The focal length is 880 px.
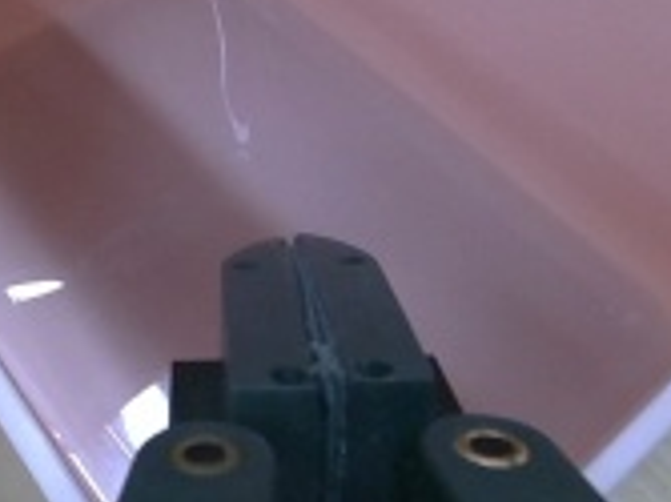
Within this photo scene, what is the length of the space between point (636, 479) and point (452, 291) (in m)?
0.062

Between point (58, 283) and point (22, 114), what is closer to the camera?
point (58, 283)

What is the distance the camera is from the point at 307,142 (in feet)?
0.848

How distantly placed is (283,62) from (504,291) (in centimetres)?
9.9

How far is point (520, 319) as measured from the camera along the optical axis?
0.765ft

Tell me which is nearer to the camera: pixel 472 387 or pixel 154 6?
pixel 472 387

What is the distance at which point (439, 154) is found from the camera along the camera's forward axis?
0.852 ft

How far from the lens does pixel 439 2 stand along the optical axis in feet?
0.830

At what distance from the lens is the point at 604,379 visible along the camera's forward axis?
0.741ft

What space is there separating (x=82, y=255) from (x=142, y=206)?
0.073ft

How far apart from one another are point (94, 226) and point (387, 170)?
0.279ft

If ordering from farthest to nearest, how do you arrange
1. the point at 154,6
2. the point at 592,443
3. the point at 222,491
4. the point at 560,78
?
the point at 154,6 → the point at 560,78 → the point at 592,443 → the point at 222,491

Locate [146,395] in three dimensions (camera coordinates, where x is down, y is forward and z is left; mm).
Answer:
(36, 213, 47)

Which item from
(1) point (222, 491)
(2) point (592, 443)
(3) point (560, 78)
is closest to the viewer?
(1) point (222, 491)

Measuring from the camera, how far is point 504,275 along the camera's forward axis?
0.240 meters

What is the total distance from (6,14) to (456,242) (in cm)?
15.4

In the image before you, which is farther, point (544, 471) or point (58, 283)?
point (58, 283)

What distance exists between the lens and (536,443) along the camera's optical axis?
7.3cm

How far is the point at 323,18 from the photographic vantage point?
0.924 ft

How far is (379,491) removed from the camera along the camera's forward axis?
0.081m

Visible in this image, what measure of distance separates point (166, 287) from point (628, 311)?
12.0cm

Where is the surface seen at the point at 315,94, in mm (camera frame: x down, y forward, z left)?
(-48, 268, 7)

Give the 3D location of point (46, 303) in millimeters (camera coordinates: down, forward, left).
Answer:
(14, 224, 77)
